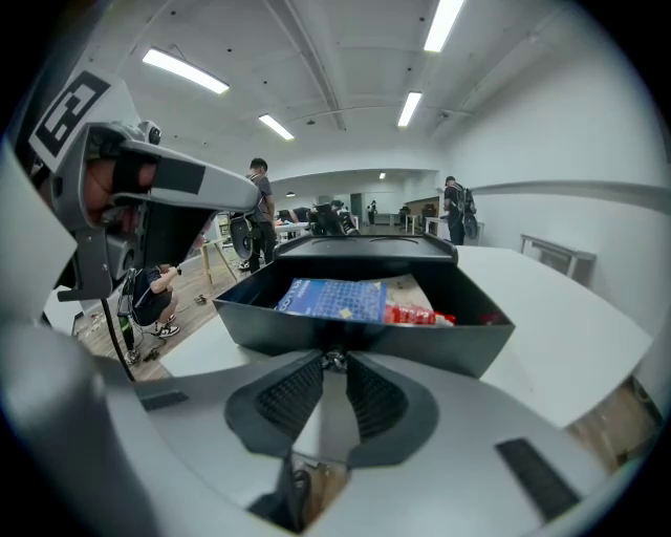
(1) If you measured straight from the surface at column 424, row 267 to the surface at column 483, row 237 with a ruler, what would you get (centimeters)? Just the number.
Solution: 380.3
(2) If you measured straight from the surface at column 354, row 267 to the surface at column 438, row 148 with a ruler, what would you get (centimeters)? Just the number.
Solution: 540.3
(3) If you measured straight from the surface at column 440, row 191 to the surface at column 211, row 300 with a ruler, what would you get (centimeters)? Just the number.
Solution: 574.9
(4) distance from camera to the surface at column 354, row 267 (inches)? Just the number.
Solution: 7.9
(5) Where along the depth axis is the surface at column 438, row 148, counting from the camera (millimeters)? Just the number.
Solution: 3293
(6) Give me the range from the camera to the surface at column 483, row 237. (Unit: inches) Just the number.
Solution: 99.6
